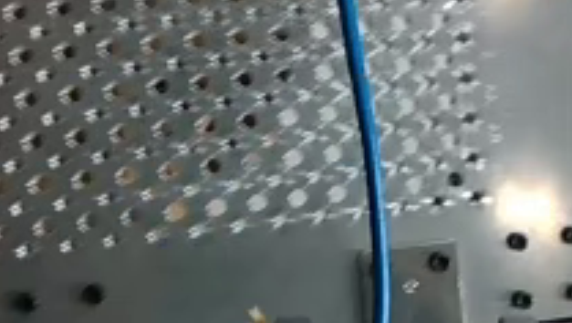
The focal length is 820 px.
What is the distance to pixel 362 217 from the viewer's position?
1.345ft

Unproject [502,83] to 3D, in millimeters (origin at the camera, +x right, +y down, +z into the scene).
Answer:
(109, -40, 413)

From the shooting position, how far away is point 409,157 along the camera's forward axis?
0.411 meters

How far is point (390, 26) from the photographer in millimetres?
413

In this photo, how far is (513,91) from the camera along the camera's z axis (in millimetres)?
413

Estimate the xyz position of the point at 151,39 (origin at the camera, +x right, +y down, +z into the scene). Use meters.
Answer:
(-0.063, -0.057, 0.413)

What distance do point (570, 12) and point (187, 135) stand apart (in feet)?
0.659

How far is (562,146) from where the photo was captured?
16.22 inches

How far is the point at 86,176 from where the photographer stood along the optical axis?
1.355 ft

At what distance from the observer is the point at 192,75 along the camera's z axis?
411 millimetres

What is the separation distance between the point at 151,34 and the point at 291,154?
0.282 ft

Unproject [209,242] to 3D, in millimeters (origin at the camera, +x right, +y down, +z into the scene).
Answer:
(-37, 40, 409)

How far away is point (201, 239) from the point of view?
409 millimetres

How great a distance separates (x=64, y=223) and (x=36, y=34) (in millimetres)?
89

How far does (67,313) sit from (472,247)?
0.201 metres

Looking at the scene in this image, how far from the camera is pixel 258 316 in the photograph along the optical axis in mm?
378

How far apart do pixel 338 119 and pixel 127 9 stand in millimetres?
111

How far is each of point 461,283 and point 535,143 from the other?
81 millimetres
